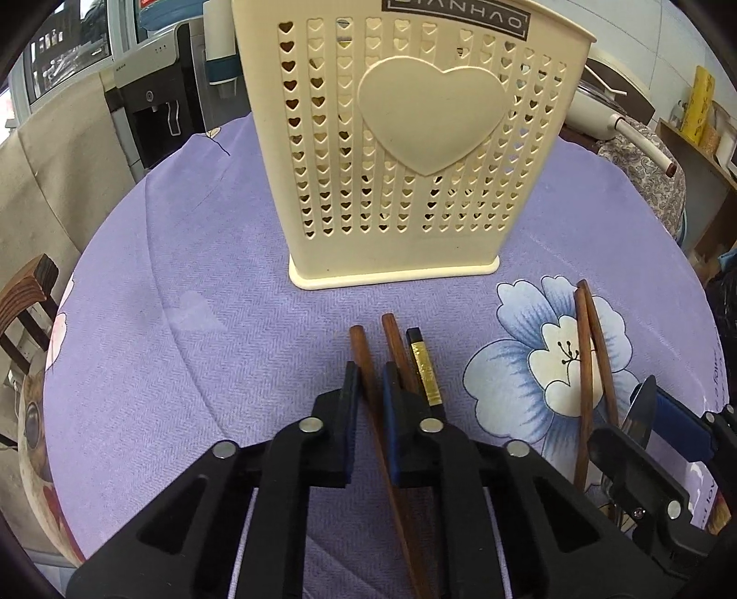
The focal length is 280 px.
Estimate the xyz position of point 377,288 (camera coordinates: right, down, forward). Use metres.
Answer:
(0.005, -0.005, 0.160)

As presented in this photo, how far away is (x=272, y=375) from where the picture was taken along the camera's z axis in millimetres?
127

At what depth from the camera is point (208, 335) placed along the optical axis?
0.450 ft

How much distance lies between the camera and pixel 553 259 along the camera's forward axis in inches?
7.09

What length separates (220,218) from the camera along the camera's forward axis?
196 millimetres

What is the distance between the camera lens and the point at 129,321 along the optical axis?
5.44 inches

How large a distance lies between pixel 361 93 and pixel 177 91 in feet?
2.283

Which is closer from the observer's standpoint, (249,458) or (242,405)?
(249,458)

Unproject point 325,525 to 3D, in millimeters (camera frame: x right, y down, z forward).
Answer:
(-18, 93, 87)

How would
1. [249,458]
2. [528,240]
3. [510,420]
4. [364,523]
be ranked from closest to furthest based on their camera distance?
[249,458], [364,523], [510,420], [528,240]

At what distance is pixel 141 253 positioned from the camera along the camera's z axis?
17.5 centimetres

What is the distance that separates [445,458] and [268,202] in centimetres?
21.0

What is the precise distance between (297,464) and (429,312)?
0.108m

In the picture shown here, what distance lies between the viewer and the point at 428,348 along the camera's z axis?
0.455 ft

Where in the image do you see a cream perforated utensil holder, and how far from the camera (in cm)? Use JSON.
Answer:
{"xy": [410, 152], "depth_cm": 9.8}

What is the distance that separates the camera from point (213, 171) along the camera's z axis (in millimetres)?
243

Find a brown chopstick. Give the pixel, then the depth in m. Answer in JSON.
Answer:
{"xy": [364, 364], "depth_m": 0.128}

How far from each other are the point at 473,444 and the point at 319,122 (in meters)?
0.116

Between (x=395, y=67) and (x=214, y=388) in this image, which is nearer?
(x=395, y=67)

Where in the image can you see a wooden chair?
(28, 300)
